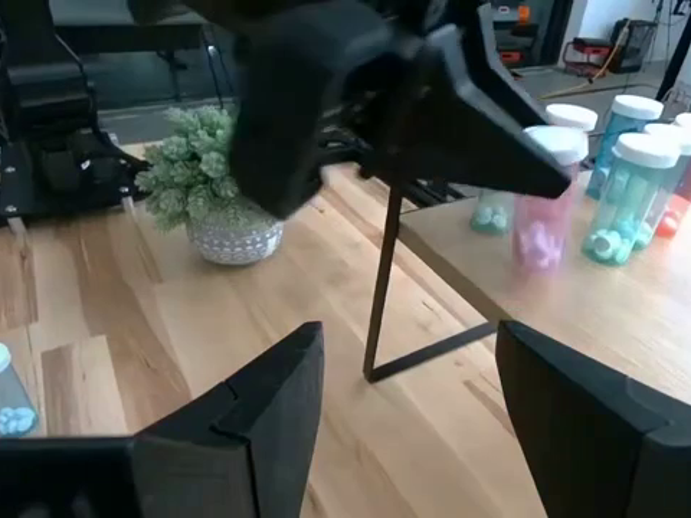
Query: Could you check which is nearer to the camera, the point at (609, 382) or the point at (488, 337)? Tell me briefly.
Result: The point at (609, 382), it seems.
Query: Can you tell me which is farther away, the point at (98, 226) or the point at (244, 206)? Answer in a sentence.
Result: The point at (98, 226) is further away.
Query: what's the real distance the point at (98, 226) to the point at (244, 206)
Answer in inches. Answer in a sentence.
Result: It's about 8.4 inches.
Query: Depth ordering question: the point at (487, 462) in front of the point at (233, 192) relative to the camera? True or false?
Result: true
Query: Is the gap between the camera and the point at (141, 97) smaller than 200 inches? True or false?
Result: true
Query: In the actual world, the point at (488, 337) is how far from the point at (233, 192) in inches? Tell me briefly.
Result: Roughly 9.7 inches.
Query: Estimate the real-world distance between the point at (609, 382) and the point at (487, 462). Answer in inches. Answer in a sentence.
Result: It comes to 10.2 inches.
